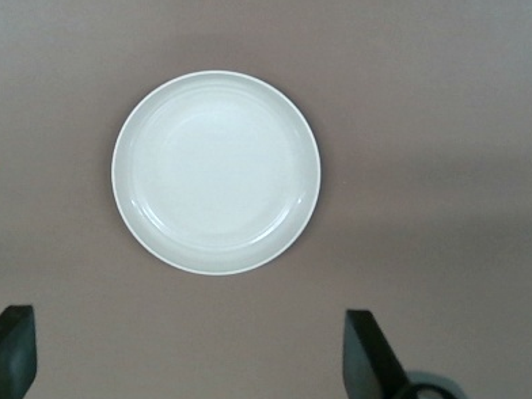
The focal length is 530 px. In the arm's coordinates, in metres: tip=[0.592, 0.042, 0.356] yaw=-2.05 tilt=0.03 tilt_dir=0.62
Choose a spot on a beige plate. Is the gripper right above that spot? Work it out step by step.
Beige plate: at (215, 173)
Spot straight below the gripper: (225, 154)
Offset right in the picture ≈ -0.010 m
Offset up in the picture ≈ -0.019 m
Picture right, in the arm's axes = (cos(yaw), sin(yaw)) = (cos(-2.05), sin(-2.05)) = (-0.461, -0.887)
Picture up, in the arm's axes = (-sin(yaw), cos(yaw)) = (0.887, -0.461)
Move = offset right * picture right + offset up * picture up = -0.010 * (-0.461, -0.887) + (-0.019) * (0.887, -0.461) = (-0.012, 0.018) m
Goal = tip + move = (0.592, 0.042) + (-0.012, 0.018) = (0.580, 0.060) m
Distance to move = sqrt((-0.012)^2 + 0.018^2) = 0.022 m
Lined up (within 0.02 m)? 0.022 >= 0.02, so no
